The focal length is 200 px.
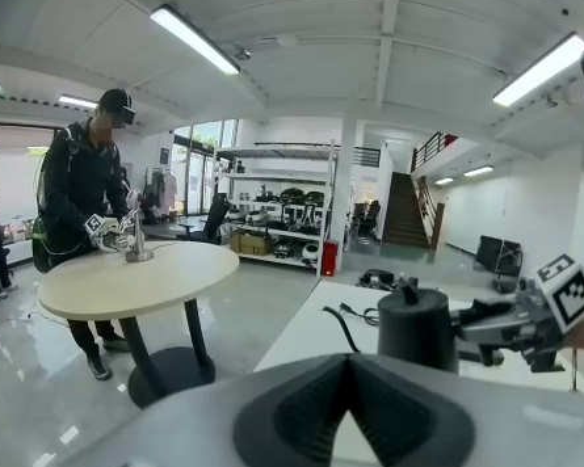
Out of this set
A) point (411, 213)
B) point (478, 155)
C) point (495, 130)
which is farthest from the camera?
point (411, 213)

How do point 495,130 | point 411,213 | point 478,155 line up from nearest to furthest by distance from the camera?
1. point 495,130
2. point 478,155
3. point 411,213

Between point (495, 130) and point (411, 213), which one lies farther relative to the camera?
point (411, 213)

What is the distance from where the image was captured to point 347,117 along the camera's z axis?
2.952 meters

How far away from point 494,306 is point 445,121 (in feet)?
11.964

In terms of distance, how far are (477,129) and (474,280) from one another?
9.103 ft

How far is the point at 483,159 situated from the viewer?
3240 mm

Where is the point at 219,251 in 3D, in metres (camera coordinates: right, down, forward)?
(-0.433, 0.100, 1.200)

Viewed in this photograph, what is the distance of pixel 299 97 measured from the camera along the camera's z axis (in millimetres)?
3183

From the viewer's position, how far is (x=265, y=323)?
1.804 m

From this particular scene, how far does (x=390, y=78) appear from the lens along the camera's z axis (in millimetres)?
2069

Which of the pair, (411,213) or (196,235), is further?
(411,213)

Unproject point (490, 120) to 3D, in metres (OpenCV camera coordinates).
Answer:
(2.926, -1.960, 1.944)

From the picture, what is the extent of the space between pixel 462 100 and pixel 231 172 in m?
3.687

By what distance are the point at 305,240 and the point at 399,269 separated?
1.831m

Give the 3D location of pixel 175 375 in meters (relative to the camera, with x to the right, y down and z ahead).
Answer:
(-0.803, 0.867, 1.058)

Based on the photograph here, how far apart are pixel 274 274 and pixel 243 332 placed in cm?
131.5

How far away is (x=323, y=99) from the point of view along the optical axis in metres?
3.049

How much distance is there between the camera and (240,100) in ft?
11.401

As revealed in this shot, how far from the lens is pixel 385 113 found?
9.012 feet

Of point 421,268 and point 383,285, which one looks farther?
point 421,268

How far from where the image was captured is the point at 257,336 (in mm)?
1613

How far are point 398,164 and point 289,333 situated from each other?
654.2 cm
